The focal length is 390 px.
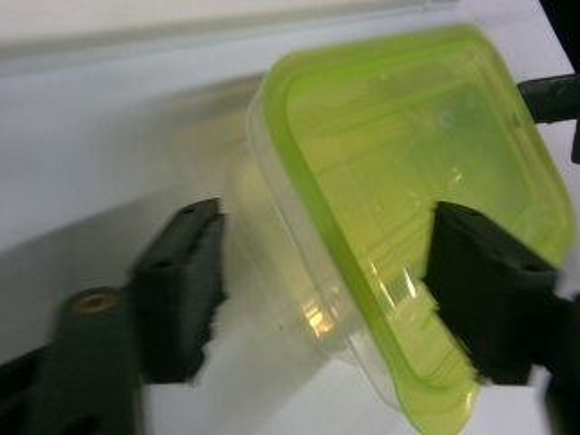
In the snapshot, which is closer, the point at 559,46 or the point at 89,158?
the point at 89,158

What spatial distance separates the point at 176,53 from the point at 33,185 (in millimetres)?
71

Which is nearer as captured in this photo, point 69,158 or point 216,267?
point 216,267

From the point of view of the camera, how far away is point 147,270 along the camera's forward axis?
0.228 feet

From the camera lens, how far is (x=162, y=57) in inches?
5.63

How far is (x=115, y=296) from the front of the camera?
7.0 centimetres

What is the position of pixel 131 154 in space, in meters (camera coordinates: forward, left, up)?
(0.128, 0.052, 0.020)

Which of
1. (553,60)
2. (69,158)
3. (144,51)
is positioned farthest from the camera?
(553,60)

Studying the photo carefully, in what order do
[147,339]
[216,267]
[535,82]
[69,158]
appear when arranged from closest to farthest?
[147,339], [216,267], [69,158], [535,82]

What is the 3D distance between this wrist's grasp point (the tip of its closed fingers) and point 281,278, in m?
0.039

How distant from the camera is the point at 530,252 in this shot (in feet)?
0.250

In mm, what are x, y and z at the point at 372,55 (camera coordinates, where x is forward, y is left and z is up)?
(133, -28, 55)

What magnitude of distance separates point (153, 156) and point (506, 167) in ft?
0.533

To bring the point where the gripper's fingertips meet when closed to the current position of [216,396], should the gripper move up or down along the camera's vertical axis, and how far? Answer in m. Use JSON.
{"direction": "down", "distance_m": 0.048}

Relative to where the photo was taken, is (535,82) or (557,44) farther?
(557,44)

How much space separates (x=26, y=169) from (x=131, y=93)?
1.65 inches

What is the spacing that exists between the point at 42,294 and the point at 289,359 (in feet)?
0.264

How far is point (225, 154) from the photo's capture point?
0.484ft

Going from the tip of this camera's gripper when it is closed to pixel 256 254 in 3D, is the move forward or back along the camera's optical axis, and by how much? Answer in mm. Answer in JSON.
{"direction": "forward", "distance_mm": 30}

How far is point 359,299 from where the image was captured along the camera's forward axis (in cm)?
8.7

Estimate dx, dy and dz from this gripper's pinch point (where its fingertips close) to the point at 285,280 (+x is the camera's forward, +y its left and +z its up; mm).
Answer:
(34, 11, -16)

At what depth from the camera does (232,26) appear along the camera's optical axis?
0.159 m

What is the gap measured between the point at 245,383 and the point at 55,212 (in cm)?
7.8

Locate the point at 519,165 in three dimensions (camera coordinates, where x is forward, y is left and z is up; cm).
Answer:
(18.8, -11.0, 2.5)

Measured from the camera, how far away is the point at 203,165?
0.464 feet

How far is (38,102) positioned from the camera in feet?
0.381

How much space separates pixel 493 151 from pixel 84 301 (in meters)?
0.188
